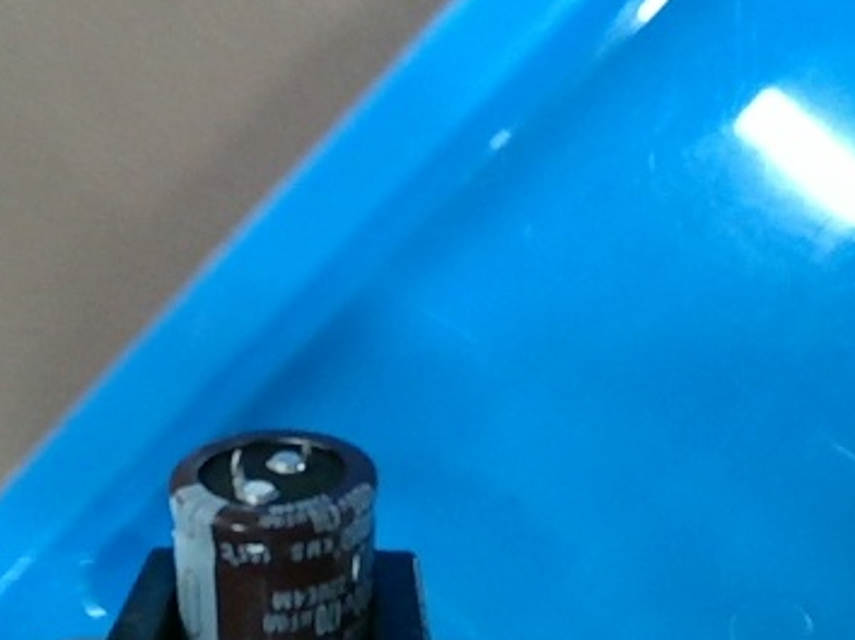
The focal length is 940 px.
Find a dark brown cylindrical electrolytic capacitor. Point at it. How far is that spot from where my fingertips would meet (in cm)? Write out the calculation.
Where the fingertips would meet: pixel (279, 637), depth ~ 16.4 cm
Dark brown cylindrical electrolytic capacitor: pixel (274, 609), depth ~ 12.8 cm
Ahead = object depth - fingertip depth = 12.8 - 16.4 = -3.6 cm
Right of the fingertips ~ 0.1 cm
Down from the fingertips ~ -1.7 cm
Total distance = sqrt(ahead**2 + right**2 + down**2) = sqrt((-3.6)**2 + 0.1**2 + (-1.7)**2) = 4.0 cm
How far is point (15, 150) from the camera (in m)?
0.193
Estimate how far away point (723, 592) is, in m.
0.192
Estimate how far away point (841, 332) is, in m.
0.176
